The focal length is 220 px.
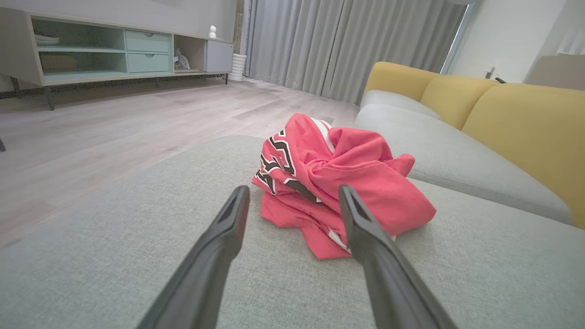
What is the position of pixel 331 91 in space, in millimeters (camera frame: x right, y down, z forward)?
(619, -1321, 3514)

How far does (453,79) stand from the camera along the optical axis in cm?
183.3

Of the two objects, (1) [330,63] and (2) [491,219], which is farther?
(1) [330,63]

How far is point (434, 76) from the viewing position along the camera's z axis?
2373 millimetres

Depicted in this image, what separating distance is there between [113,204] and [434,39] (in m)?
3.870

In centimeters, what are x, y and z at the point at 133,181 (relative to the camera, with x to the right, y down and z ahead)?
(-20.5, 0.9, 28.2)

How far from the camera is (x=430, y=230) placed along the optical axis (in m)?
0.273

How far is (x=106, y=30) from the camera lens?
56.84 inches

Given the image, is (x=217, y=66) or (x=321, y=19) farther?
(x=321, y=19)

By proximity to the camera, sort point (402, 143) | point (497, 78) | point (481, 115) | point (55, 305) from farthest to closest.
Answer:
point (497, 78) → point (481, 115) → point (402, 143) → point (55, 305)

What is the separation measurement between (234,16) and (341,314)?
12.018 ft

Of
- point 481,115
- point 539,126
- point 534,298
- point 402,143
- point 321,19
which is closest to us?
point 534,298

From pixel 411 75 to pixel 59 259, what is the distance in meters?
2.966

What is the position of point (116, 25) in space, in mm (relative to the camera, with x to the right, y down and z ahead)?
(-1140, -969, 1378)

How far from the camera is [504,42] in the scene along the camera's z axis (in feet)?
5.673

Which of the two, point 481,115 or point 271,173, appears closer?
point 271,173

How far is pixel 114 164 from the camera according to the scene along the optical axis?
3.035 ft

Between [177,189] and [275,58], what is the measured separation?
3740 millimetres

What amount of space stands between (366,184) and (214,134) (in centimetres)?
131.6

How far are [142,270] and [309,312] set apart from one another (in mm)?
137

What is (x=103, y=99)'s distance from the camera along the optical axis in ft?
5.039

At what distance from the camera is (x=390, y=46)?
3075 millimetres

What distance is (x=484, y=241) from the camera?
0.271 meters
